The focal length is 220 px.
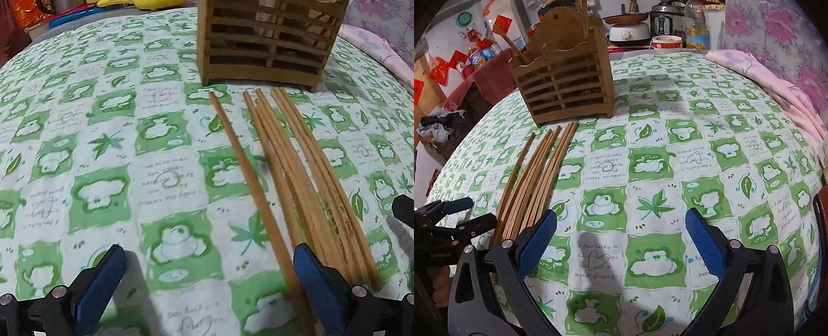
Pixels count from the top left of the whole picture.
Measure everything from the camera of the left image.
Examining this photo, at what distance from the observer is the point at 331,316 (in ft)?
0.20

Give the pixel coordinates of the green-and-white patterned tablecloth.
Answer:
(103, 165)

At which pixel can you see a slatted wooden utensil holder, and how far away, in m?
[266, 27], 0.171 m

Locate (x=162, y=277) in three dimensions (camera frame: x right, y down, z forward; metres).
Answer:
(-0.025, 0.059, 0.105)

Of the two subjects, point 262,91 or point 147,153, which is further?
point 262,91

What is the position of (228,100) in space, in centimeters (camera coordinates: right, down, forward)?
(2.0, -6.4, 20.0)

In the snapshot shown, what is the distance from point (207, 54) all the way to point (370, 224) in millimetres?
208

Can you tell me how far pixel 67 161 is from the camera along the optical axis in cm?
14.5

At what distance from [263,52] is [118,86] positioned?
0.15 metres

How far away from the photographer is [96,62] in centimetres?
24.4

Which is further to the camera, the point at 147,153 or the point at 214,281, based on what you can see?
the point at 147,153

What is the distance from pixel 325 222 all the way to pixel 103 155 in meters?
0.17

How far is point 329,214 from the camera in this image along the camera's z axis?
0.14 meters

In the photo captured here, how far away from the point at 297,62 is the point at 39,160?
267 millimetres

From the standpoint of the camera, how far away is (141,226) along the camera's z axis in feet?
0.40

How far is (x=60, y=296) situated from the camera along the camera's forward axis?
58 mm

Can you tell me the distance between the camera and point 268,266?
0.370 feet

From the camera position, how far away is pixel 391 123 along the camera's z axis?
222 millimetres

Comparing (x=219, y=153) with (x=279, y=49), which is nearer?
(x=219, y=153)

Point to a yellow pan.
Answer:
[145, 0]
